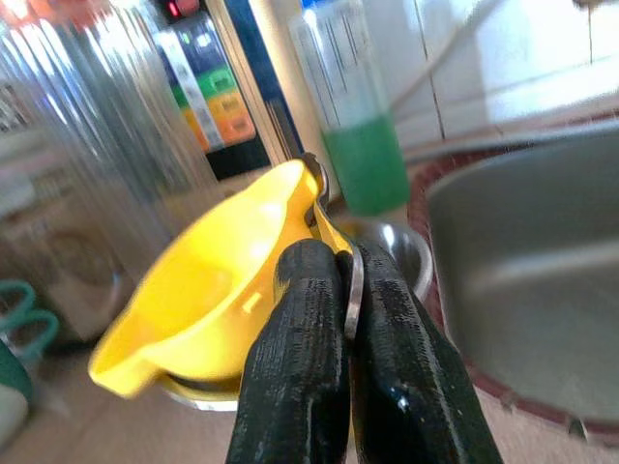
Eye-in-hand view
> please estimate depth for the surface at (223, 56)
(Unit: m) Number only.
0.307
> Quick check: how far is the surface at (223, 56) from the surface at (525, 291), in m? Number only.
0.366
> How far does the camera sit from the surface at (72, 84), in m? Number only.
0.236
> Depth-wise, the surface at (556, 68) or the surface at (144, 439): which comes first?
surface at (144, 439)
